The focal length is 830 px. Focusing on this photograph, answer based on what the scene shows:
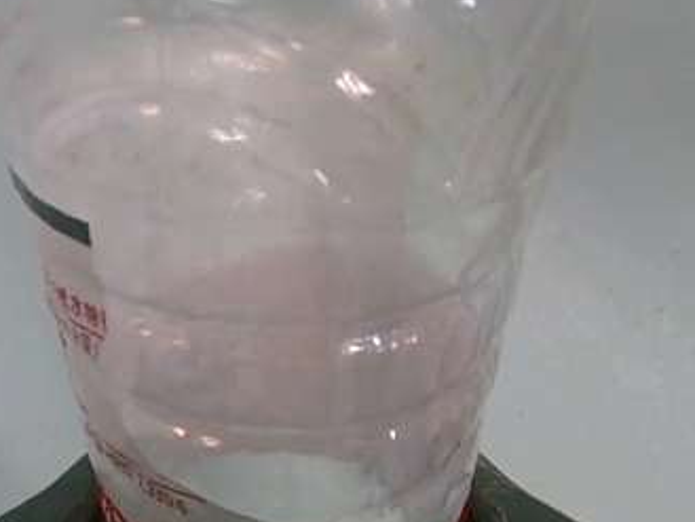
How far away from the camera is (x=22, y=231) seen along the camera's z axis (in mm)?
363

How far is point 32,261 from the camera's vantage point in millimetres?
359

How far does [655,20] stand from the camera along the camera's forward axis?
1.120 feet

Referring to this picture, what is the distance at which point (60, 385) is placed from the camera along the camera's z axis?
34.9cm

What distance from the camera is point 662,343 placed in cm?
32.0

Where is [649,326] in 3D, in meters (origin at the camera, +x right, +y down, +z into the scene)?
(0.116, 0.026, 0.322)

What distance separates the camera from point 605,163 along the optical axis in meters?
0.335

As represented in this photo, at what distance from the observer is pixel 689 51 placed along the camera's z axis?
1.108 feet

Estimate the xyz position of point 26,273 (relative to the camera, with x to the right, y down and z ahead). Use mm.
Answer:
(-143, 6, 359)

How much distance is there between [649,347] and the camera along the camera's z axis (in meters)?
0.321

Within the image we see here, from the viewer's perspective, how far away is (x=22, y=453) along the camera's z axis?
34.5 centimetres

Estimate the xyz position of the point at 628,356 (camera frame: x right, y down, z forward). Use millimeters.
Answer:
(108, 37, 321)

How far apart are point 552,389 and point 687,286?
0.211 ft
